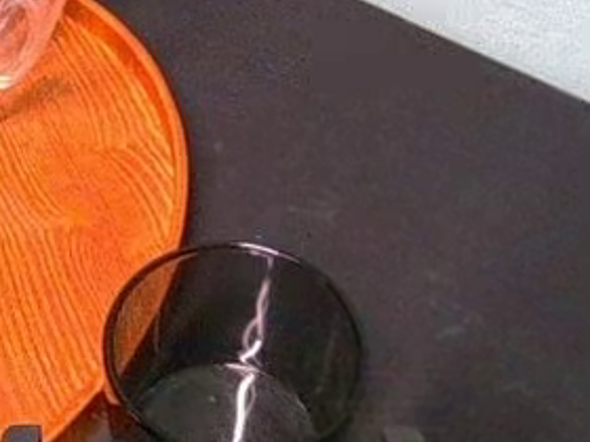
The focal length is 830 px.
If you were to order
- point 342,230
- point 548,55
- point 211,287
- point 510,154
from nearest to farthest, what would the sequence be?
1. point 211,287
2. point 342,230
3. point 510,154
4. point 548,55

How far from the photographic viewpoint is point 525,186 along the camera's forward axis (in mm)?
345

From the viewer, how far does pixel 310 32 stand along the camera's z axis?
0.41m

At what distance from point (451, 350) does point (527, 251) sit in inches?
2.29

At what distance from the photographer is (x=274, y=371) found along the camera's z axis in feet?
0.87

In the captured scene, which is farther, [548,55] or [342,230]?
[548,55]

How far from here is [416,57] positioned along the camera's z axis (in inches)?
15.76

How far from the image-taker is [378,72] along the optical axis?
0.39 m

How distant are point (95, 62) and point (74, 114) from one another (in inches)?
1.49

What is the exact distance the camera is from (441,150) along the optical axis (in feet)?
1.17

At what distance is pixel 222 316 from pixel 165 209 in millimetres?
68

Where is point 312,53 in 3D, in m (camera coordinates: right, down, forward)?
(0.008, -0.079, 0.394)

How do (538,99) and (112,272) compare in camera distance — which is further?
(538,99)

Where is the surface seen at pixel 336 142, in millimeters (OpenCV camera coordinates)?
(16, -33, 351)

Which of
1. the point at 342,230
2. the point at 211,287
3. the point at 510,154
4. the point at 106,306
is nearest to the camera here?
the point at 211,287

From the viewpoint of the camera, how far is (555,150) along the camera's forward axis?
36.3cm

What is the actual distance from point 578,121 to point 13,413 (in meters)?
0.27

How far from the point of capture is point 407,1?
42.1 centimetres

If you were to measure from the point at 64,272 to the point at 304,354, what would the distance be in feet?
0.30

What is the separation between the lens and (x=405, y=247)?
1.032 feet

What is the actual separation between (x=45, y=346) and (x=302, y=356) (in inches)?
3.24

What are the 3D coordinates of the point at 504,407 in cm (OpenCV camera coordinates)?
(6.5, 5.9, 27.3)
